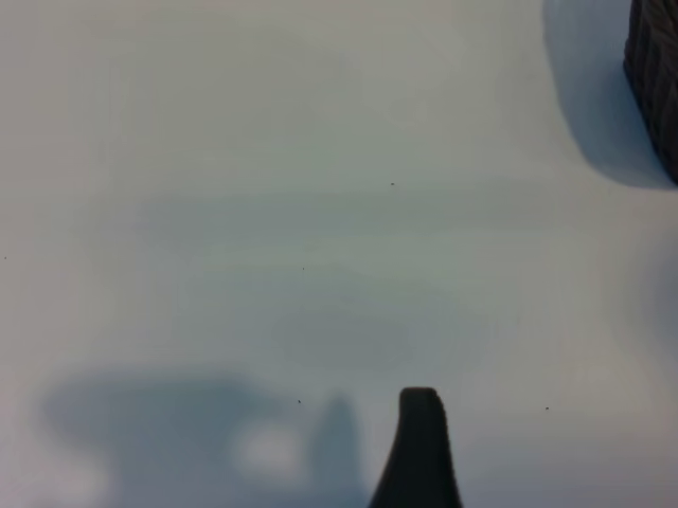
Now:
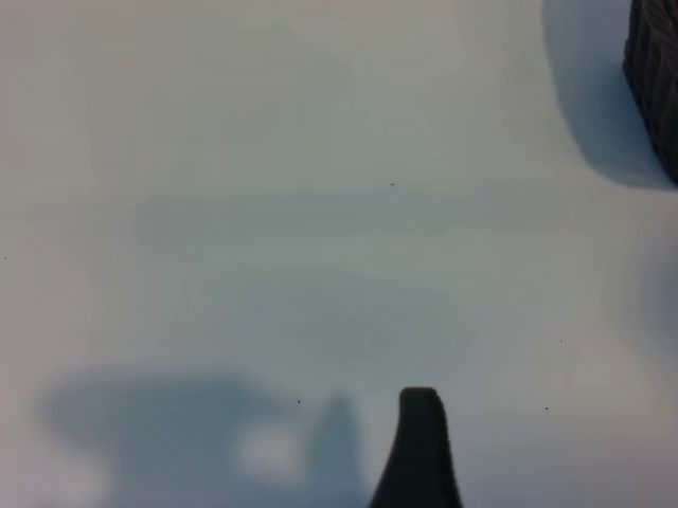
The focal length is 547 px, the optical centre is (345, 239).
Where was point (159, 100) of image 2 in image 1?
[159, 100]
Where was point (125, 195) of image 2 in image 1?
[125, 196]
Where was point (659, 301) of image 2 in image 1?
[659, 301]
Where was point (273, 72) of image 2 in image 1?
[273, 72]
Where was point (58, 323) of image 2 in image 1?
[59, 324]
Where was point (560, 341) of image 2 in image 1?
[560, 341]
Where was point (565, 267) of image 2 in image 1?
[565, 267]
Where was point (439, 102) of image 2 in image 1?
[439, 101]
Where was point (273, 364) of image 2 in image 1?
[273, 365]
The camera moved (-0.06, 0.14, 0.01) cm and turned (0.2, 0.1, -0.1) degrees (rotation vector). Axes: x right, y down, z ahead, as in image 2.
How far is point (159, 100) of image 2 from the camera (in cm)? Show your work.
Match in image 1: (159, 100)
Lens distortion: small
Corrected for the turn = (159, 100) rotated by (-0.2, -0.1, 0.1) degrees = (158, 102)
Parallax in y = 102 - 100 = 2 px, too small to triangulate
Depth by eye: about 34.6 cm
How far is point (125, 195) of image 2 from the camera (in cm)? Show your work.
Match in image 1: (125, 196)
Lens distortion: small
Corrected for the turn = (125, 196) rotated by (-0.2, -0.1, 0.1) degrees = (124, 198)
Parallax in y = 198 - 195 = 3 px, too small to triangulate
Depth by eye: about 31.1 cm
